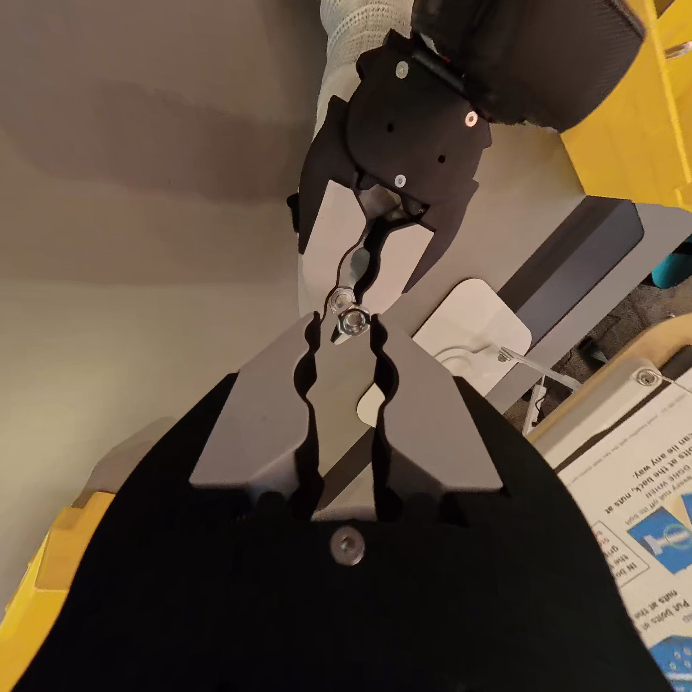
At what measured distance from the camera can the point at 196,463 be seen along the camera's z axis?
67 mm

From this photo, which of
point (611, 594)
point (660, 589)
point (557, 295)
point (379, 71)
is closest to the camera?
point (611, 594)

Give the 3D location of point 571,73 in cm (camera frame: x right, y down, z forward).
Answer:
(5.6, -6.8, 7.2)

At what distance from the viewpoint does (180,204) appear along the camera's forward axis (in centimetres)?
23.3

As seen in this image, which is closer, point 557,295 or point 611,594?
point 611,594

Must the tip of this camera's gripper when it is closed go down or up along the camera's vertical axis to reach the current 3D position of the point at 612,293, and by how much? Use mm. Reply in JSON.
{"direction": "up", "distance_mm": 58}

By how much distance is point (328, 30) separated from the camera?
0.578 ft

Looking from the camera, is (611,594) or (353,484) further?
(353,484)

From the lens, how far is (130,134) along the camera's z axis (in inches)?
8.19

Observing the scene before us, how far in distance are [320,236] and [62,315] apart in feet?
0.80

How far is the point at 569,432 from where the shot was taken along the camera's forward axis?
0.677ft

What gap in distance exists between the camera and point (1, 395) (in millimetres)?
259

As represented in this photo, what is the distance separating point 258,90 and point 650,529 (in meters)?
0.42

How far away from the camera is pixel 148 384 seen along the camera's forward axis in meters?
0.29

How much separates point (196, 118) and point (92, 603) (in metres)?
0.28

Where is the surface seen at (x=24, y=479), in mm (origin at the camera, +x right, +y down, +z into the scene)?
(-331, 137, 299)

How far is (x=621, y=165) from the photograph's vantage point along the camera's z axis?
262 millimetres

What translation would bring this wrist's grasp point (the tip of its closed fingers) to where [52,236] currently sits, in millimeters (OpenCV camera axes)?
(-224, -69, 69)

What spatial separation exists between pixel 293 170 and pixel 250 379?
0.722 ft

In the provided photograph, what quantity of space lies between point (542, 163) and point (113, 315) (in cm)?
43.9

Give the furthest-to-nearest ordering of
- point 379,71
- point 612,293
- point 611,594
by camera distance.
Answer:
point 612,293 > point 379,71 > point 611,594

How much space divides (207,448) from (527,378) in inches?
18.88

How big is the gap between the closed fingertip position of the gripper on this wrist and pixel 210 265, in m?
0.17

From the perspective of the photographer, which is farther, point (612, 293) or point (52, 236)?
point (612, 293)

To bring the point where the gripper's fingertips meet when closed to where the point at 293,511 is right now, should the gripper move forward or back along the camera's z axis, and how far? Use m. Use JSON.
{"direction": "forward", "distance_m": 0.219}

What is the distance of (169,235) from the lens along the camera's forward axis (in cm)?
24.1

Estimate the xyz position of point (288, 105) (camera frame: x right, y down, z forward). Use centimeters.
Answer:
(-4.4, -18.6, 22.4)
